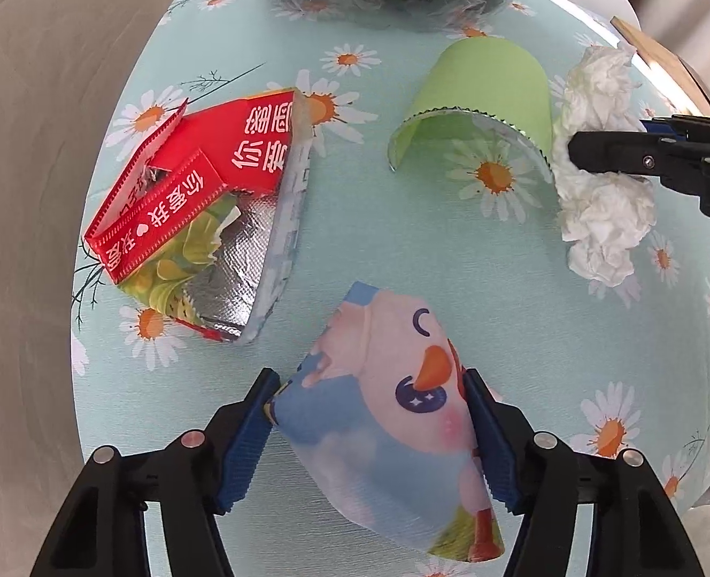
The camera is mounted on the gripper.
### The round table at [315, 24]: more than 100 mm from the lens or not? Return a boolean.
True

### What's the z-distance of the green foil-lined wrapper at [481, 99] from the camera? No need to be exact.
~102 mm.

### How far into the scene is the torn red snack bag at [208, 195], counting from the camera? No need to be exact.
~128 mm.

### Pick the farther one: the cartoon snowman wrapper at [395, 425] or point [548, 271].
Point [548, 271].

### Which is further off, point [373, 373] or point [331, 117]?
Point [331, 117].

### Tell me the distance between the camera and point [578, 120]. No need to be exact.
~102 mm.

